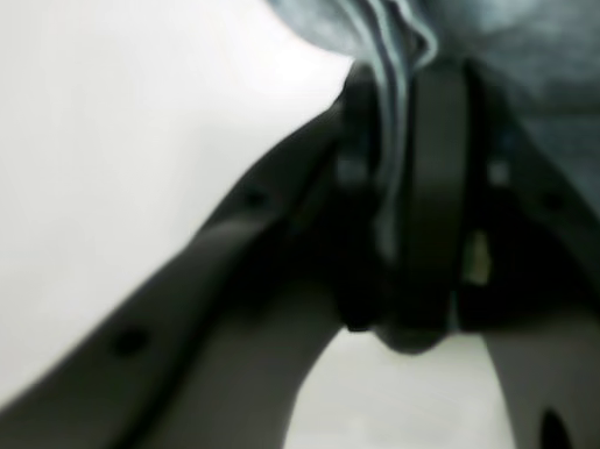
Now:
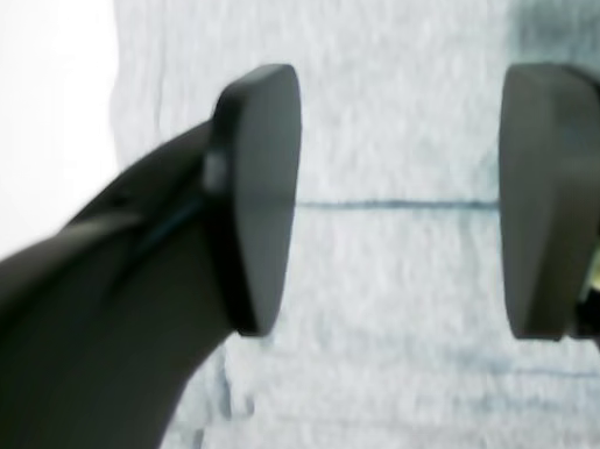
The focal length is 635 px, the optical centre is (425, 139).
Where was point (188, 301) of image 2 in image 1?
on the gripper
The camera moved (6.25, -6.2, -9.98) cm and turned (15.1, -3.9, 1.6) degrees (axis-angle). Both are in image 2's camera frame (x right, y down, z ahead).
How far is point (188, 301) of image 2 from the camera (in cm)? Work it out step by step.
Match in image 1: it moves with the camera, so can't triangulate
Estimated depth: about 8.9 cm
